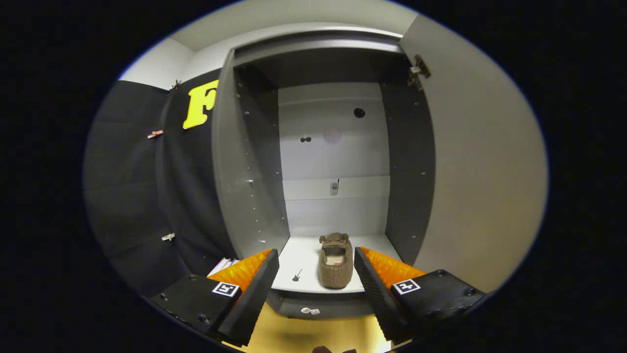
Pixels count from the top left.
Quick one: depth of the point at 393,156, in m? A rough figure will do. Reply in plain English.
The range from the camera to the point at 393,156 is 0.42 m.

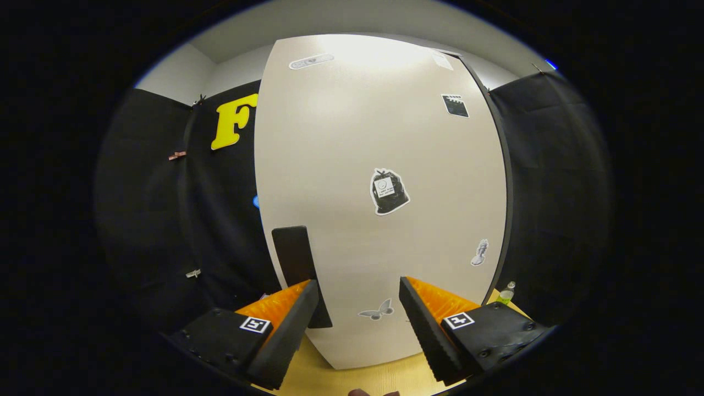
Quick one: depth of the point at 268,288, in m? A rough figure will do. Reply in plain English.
The range from the camera to the point at 268,288 is 0.71 m.

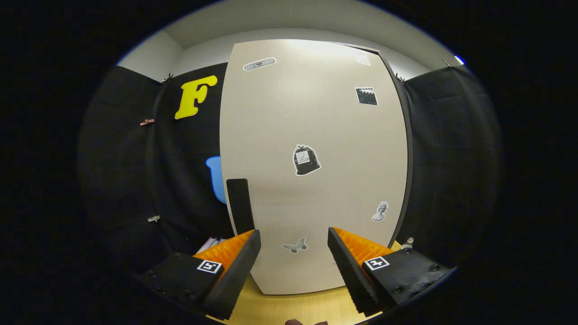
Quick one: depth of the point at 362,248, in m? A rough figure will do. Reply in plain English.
The range from the camera to the point at 362,248 is 0.10 m.

